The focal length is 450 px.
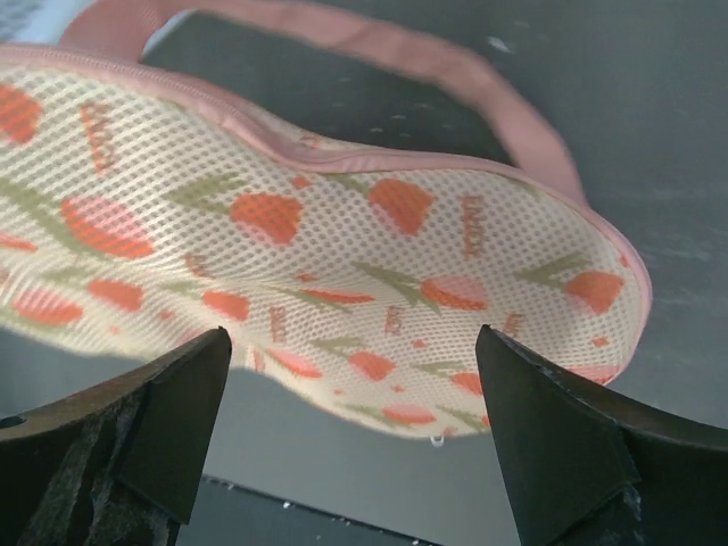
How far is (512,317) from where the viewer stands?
0.591ft

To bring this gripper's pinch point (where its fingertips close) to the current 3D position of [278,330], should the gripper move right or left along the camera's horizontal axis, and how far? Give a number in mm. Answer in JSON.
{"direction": "left", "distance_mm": 36}

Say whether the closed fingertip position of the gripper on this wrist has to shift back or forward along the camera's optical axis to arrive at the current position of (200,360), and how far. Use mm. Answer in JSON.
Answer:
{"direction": "back", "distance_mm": 28}

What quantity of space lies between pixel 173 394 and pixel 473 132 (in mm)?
213

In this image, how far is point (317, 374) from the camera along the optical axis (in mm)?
225

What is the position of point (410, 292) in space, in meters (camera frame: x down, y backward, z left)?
(0.006, -0.175, -0.018)

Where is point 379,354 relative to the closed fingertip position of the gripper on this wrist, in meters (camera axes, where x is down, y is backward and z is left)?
(0.016, -0.062, -0.011)

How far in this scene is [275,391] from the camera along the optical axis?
1.085 ft

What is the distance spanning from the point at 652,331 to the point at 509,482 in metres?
0.161

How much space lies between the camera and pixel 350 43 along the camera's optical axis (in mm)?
272

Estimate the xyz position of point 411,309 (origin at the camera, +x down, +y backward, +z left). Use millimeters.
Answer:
(14, -186, -20)

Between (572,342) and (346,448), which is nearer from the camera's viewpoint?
(572,342)

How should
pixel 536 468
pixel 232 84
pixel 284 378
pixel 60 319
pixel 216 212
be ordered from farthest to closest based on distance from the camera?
pixel 232 84 → pixel 284 378 → pixel 60 319 → pixel 216 212 → pixel 536 468

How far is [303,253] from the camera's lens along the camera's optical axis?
0.153 metres

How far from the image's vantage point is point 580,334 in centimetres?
18.3

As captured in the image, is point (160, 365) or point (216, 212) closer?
point (160, 365)

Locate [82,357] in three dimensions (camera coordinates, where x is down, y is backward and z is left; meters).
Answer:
(0.075, -0.412, 0.263)

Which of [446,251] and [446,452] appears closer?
[446,251]

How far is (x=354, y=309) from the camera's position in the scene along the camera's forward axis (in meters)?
0.194

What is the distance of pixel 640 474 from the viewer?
6.4cm

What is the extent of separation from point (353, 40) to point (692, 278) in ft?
0.756

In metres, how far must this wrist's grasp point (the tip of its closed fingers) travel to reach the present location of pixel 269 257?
0.040

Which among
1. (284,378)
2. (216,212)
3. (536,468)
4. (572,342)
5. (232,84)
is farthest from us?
(232,84)

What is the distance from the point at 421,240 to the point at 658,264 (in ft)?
0.484

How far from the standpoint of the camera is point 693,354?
0.226 m

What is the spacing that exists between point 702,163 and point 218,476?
1.276ft

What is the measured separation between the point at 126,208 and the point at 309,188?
6.0 centimetres
